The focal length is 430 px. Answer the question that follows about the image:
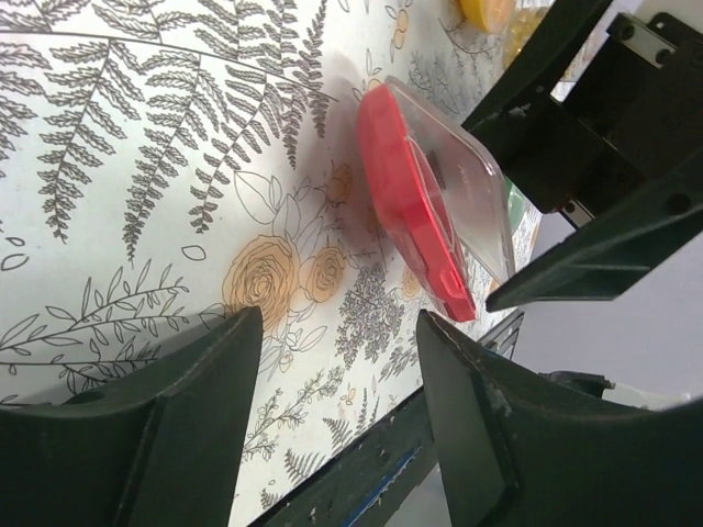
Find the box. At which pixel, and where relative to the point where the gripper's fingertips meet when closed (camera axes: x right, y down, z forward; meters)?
[423,209], offset (0.026, -0.036, -0.016)

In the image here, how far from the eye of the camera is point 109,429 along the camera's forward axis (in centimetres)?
5.5

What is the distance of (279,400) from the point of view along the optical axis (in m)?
0.187

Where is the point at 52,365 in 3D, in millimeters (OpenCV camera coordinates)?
(-69, 23, 101)

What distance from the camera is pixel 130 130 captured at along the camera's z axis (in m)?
0.102

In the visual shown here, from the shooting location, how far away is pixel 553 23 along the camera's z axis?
0.197 meters

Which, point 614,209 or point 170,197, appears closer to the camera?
point 170,197

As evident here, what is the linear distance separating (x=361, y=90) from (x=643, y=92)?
124mm

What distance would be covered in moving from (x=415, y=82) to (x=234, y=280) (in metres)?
0.141

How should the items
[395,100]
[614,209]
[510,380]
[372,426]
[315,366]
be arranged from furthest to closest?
[372,426]
[315,366]
[614,209]
[395,100]
[510,380]

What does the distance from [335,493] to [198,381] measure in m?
0.224

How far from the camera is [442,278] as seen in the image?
160 mm

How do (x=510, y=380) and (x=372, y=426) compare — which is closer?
(x=510, y=380)

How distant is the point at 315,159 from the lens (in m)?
0.165

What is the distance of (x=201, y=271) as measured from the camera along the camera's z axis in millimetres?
132

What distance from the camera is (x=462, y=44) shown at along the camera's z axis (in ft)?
0.834

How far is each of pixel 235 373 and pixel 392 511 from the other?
34.0 centimetres

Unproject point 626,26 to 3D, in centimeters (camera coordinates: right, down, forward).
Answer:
(12.8, -10.8, 19.1)
